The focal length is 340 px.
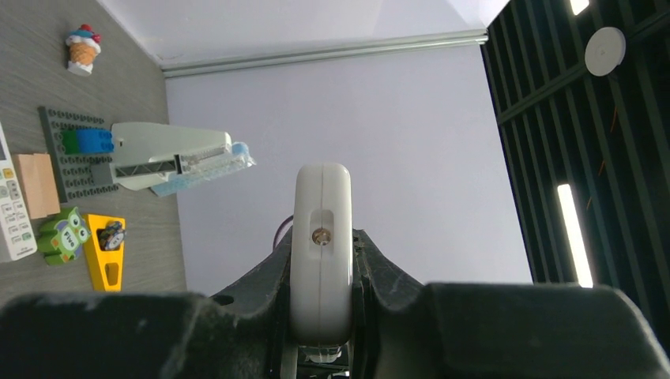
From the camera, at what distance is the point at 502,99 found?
9.222 feet

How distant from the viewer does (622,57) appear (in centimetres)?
169.5

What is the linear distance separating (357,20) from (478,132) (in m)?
0.471

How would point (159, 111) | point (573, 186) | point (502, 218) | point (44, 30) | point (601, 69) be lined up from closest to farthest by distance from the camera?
point (44, 30), point (159, 111), point (502, 218), point (601, 69), point (573, 186)

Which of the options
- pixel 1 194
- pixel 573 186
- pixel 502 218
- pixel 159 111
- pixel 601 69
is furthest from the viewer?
pixel 573 186

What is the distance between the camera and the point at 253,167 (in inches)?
36.89

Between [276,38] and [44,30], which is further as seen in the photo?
[276,38]

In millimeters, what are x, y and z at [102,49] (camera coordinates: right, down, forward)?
(-426, -258, 618)

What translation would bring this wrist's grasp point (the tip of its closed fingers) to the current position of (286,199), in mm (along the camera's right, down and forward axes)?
(-130, 6, 784)

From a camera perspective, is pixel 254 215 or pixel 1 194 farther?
pixel 254 215

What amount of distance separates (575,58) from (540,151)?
0.669m

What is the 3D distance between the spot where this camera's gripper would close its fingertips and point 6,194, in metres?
0.394

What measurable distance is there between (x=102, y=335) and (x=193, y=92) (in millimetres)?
1036

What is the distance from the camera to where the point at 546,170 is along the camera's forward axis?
2484 millimetres

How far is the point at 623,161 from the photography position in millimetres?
1886

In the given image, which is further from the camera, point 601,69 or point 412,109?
point 601,69

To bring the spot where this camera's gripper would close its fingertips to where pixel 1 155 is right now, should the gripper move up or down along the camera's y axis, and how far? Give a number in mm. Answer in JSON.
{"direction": "up", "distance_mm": 54}

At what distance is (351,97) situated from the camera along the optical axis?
989mm

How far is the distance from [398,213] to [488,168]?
0.304 m

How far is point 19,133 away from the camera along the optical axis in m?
0.402

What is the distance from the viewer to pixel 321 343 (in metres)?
0.090

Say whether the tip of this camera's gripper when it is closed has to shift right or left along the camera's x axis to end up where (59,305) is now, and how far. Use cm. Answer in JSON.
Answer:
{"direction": "left", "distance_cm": 2.3}

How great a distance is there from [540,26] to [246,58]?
7.411 ft

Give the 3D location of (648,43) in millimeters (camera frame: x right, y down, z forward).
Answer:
(1530, -720, 1655)

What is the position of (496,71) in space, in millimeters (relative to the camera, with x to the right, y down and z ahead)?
(1346, -992, 2827)

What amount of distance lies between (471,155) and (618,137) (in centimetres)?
151.3

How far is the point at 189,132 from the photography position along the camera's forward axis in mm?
622
